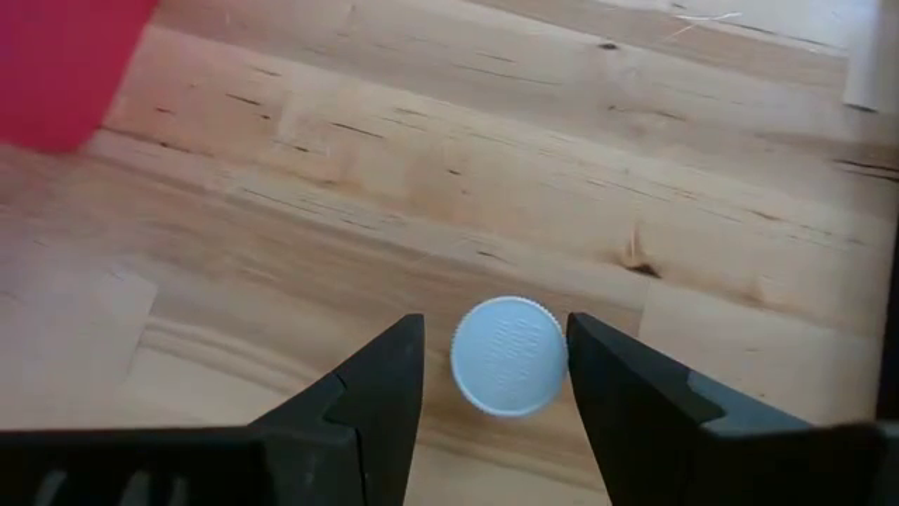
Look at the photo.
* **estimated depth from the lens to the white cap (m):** 0.097
